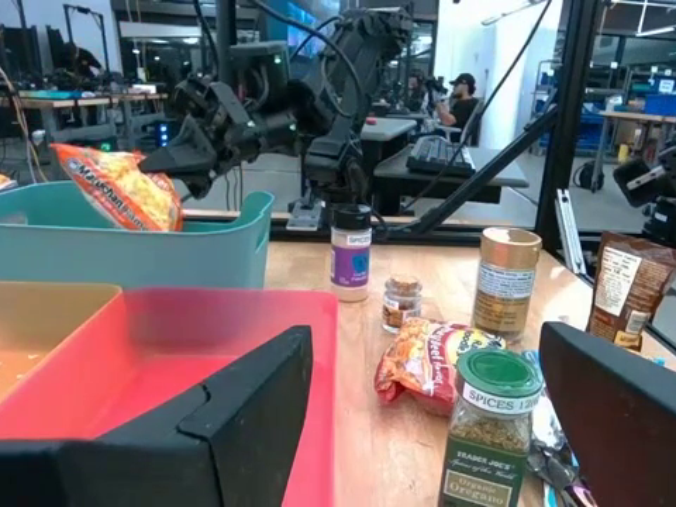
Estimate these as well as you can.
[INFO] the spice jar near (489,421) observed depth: 9 in
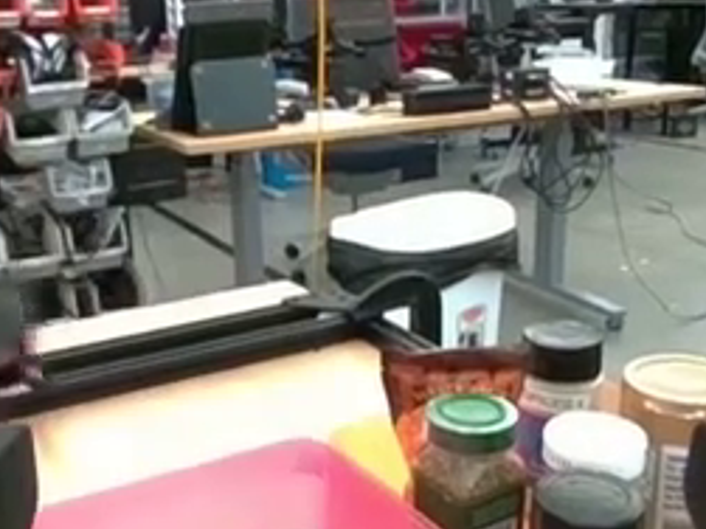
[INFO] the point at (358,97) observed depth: 118 in
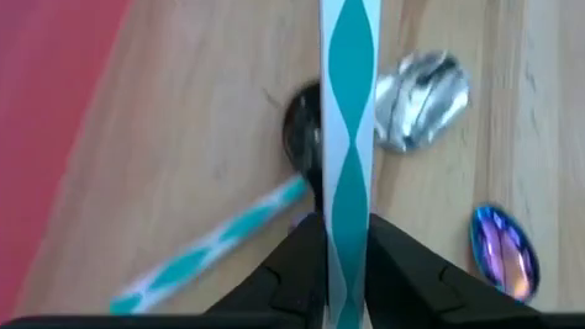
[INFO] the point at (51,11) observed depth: 7 in
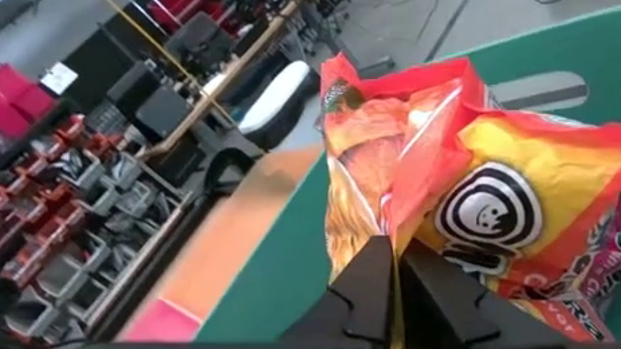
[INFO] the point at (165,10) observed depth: 188 in
